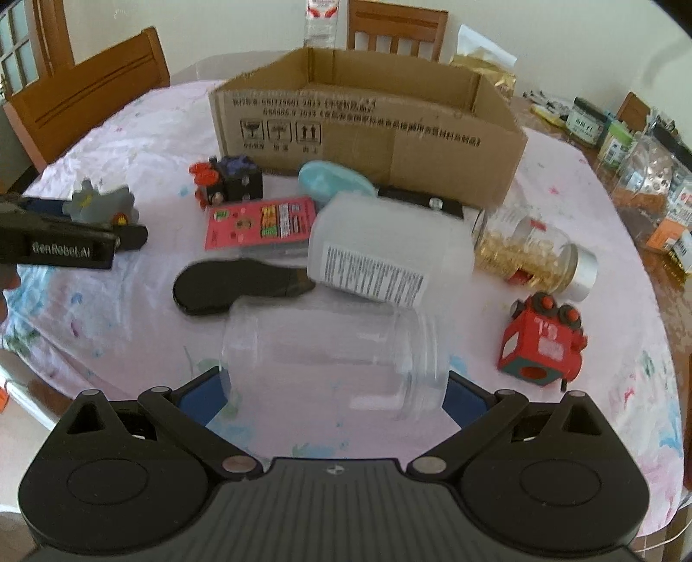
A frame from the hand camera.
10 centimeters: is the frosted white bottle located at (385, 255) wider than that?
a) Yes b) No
b
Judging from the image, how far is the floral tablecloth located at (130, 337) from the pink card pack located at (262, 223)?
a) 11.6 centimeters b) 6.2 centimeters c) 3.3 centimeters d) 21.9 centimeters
a
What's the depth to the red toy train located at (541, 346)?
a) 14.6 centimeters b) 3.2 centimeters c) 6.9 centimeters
a
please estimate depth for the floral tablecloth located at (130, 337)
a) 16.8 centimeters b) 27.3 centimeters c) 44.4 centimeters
a
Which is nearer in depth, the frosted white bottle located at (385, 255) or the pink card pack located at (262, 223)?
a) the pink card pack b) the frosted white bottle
b
